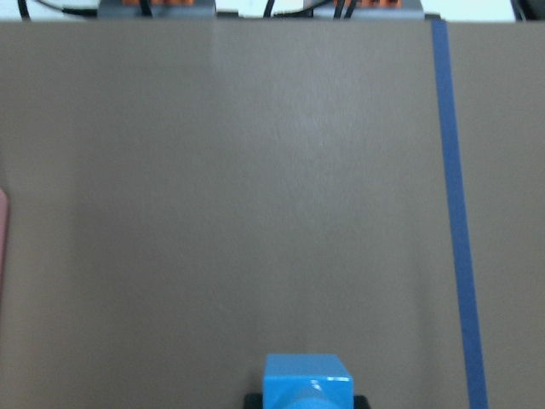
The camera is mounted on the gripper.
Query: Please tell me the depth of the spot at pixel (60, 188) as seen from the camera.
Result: 27.9cm
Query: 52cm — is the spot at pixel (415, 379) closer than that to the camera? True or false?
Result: true
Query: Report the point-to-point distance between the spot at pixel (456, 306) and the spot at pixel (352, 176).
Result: 11.1cm
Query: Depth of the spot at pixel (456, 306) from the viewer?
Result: 26.0cm
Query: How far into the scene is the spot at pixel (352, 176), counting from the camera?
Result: 28.3cm
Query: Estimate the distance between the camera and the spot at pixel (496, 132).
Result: 29.3cm
